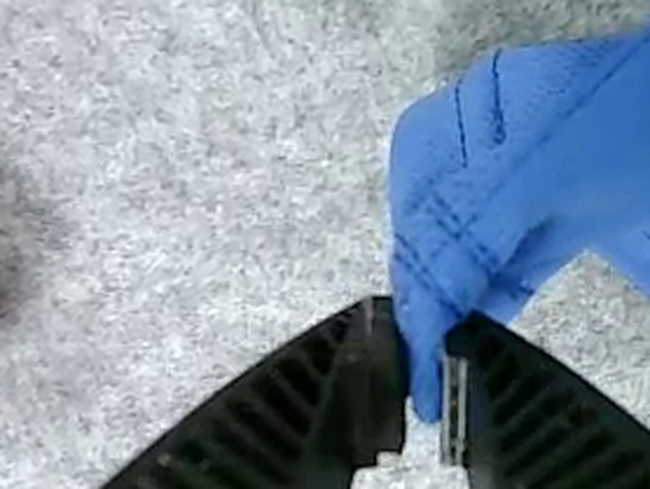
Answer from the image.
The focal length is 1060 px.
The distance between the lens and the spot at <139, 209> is 0.210 m.
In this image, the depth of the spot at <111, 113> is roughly 0.200 m.
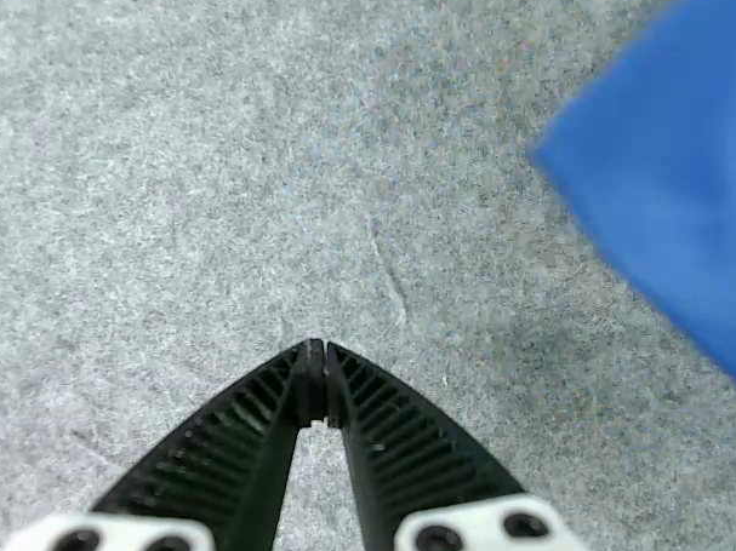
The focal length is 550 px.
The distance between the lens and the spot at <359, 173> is 0.199 m.
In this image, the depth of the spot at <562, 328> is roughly 0.206 m.
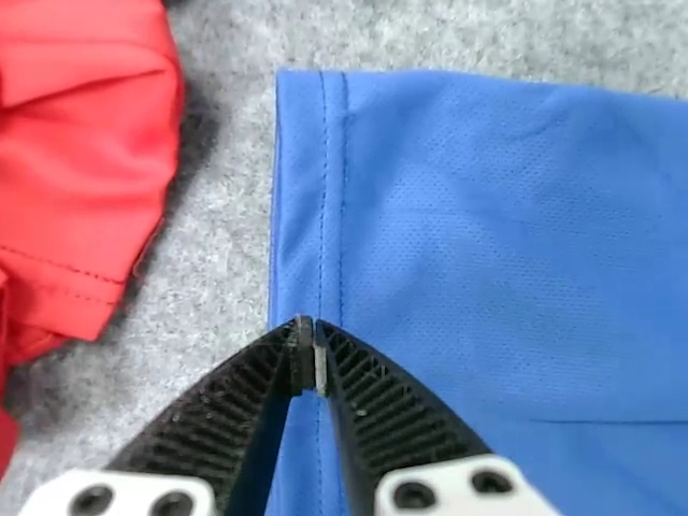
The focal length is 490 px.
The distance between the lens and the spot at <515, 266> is 0.145 m.
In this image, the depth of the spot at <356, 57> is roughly 0.141 m.
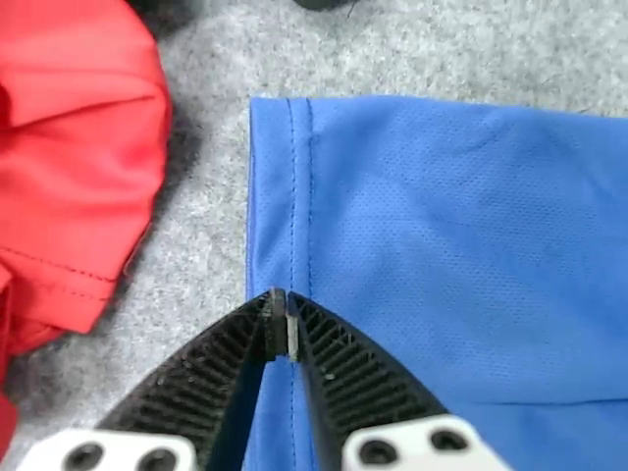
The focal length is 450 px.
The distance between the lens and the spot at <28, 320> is 0.134 m.
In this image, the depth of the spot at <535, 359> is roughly 0.146 m.
